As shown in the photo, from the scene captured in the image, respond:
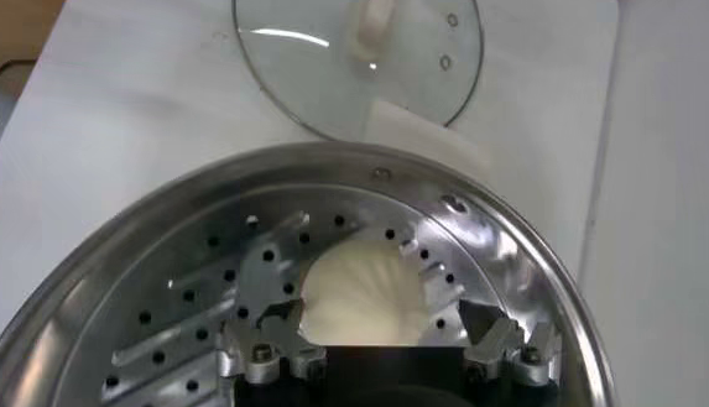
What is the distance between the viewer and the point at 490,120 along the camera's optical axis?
470mm

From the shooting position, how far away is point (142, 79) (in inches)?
15.16

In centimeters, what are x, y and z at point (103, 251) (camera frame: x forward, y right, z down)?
(20.9, -12.9, 2.5)

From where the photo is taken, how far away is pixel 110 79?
0.38 meters

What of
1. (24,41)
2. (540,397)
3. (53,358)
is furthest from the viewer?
(24,41)

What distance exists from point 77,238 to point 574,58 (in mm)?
590

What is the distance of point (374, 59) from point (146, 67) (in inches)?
8.87

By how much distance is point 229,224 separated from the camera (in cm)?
25.2

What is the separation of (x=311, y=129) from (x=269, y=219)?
6.91 inches

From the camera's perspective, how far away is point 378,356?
0.516 ft

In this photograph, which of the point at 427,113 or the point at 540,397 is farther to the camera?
the point at 427,113

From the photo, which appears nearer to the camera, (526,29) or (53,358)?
(53,358)

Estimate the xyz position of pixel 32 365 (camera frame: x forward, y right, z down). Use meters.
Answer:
(0.197, -0.156, 0.078)

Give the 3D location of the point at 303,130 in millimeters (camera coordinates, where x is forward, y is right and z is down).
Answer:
(413, -51, -74)

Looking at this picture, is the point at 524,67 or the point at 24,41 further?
the point at 24,41

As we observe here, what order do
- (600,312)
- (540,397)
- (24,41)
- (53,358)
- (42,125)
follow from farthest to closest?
(24,41) > (600,312) > (42,125) > (53,358) > (540,397)

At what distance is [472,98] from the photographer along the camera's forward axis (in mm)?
466

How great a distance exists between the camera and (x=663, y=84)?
45.0 cm

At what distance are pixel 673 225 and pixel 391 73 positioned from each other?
0.32m

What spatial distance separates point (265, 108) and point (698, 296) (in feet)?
1.43

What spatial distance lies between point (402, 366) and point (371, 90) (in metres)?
0.34

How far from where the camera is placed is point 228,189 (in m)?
0.24

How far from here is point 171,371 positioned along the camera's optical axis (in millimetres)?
238
